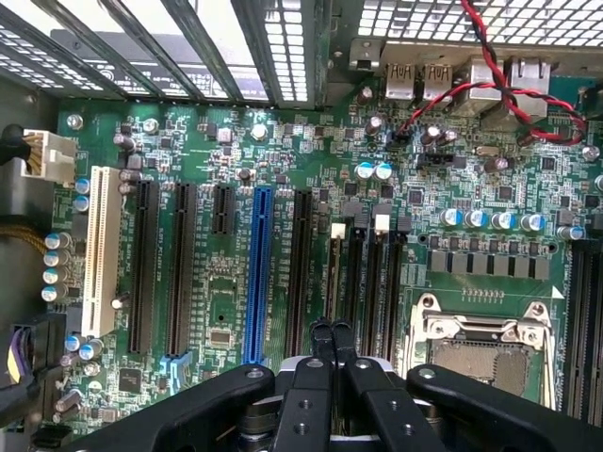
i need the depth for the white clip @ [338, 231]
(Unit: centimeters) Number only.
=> 17.4
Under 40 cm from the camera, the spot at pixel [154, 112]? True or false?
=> true
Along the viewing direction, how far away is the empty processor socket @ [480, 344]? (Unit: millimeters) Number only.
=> 189
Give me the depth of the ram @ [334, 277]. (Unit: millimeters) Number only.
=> 192
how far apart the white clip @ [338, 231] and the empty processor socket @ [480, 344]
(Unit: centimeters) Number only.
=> 9.6
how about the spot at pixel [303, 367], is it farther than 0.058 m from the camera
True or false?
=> true
